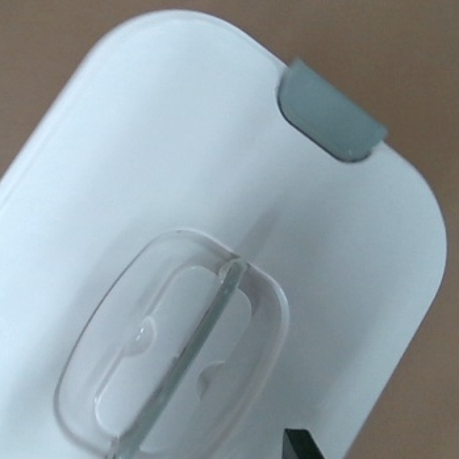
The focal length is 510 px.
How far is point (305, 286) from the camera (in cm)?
28.6
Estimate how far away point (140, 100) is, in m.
0.261
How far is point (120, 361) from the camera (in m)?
0.265
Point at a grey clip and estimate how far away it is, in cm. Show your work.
Location: (312, 104)
Edge pixels: (282, 81), (370, 151)
Size in the image = √((370 - 282)² + (151 - 81)²) = 112 px
Physical size ≈ 6.5 cm
Depth = focal length × physical size / size in the image = 510 × 6.5 / 112 = 29.6 cm
